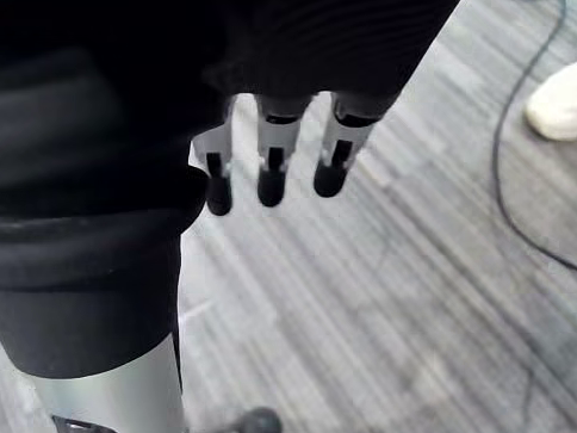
From the camera, how far is pixel x=527, y=228?
Answer: The camera is 53.6 centimeters from pixel x=527, y=228.
Nearer to camera: pixel x=465, y=336, or pixel x=44, y=390?
Answer: Pixel x=44, y=390 is nearer the lens.
How far does pixel x=237, y=397 sit from pixel x=527, y=228?
Answer: roughly 48.0 centimeters
Along the viewing direction, how far away is pixel x=329, y=186?
Answer: Pixel x=329, y=186 sits about 17.1 centimeters away.
Tell me the distance between the camera and pixel x=237, y=397.
Answer: The camera is 47.4 centimeters from pixel x=237, y=397.
